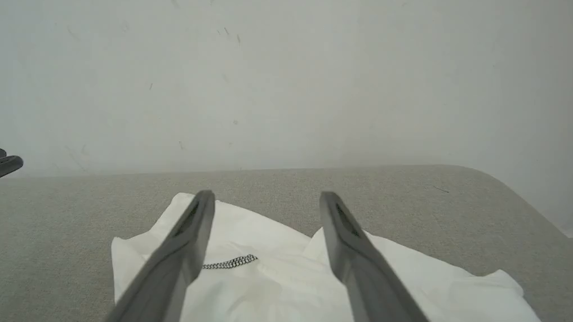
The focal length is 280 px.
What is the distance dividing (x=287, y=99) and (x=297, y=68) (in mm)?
59

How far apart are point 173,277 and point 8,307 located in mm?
301

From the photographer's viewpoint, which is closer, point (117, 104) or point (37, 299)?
point (37, 299)

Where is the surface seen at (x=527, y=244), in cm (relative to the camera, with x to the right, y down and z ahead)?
(26.9, 9.3, 31.7)

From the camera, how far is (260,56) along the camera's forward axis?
1.588 ft

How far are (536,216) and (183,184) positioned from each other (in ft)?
1.61

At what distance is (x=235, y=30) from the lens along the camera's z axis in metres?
0.46

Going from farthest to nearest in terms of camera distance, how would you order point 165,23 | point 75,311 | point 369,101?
point 369,101, point 165,23, point 75,311

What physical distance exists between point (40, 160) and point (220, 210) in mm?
560

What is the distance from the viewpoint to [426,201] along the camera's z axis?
15.03 inches

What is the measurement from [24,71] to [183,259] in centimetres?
67.0

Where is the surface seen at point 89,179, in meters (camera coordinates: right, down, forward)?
(-0.345, 0.032, 0.459)

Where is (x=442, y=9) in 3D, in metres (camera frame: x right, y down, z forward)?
(0.243, -0.237, 0.445)

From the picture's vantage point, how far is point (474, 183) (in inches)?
17.04

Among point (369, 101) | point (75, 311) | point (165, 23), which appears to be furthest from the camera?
point (369, 101)

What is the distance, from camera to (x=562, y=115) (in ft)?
1.76

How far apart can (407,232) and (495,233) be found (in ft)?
0.34

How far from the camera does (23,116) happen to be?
545 millimetres

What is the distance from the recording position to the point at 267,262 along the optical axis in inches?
10.89

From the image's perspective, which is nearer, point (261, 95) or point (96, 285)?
point (96, 285)

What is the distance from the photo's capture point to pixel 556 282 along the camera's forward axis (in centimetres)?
26.9

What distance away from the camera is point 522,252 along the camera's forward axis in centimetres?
30.3

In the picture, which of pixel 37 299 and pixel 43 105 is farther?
pixel 43 105
